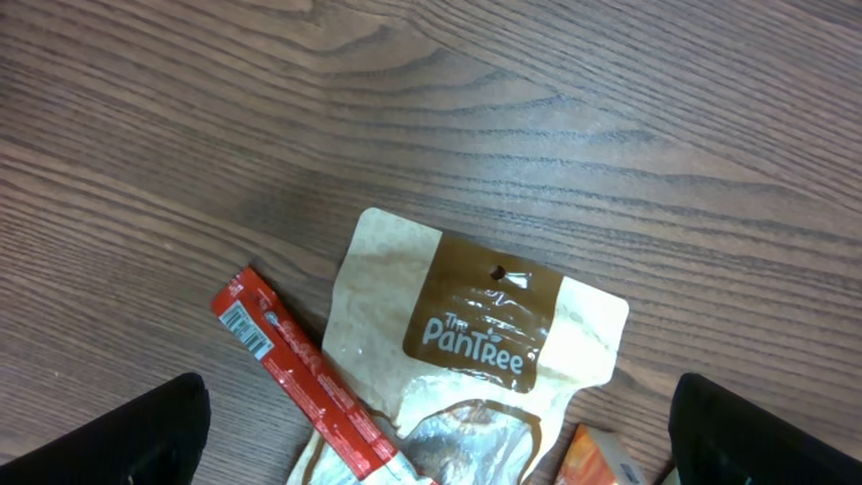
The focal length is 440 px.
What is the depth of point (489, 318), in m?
0.22
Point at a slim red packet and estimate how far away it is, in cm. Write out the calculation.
Location: (249, 310)
Endpoints: (296, 403), (333, 371)
Span in pixels = sqrt((333 - 296)**2 + (403 - 371)**2) = 49 px
True span ~ 2.7 cm
Depth = focal length * true span / span in pixels = 440 * 2.7 / 49 = 24.2 cm
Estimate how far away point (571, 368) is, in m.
0.23
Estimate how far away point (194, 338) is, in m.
0.24
